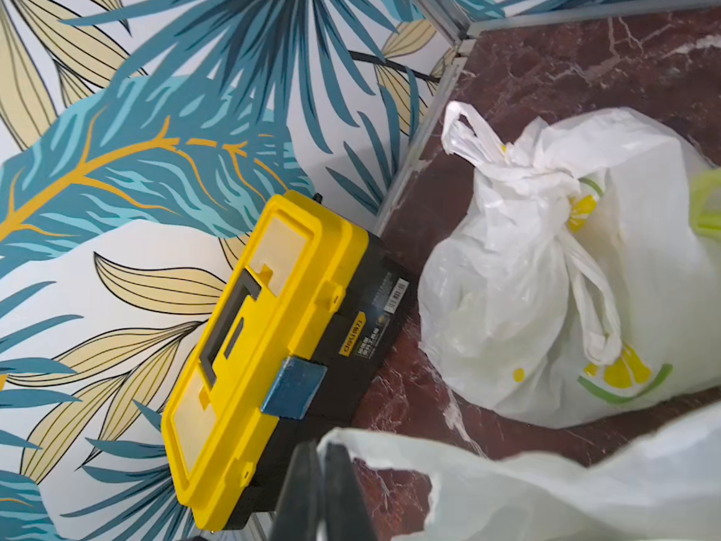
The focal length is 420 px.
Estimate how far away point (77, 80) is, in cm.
46.1
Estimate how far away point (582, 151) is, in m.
0.307
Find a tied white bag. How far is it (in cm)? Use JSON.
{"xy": [574, 231], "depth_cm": 34.6}
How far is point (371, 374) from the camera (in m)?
0.539
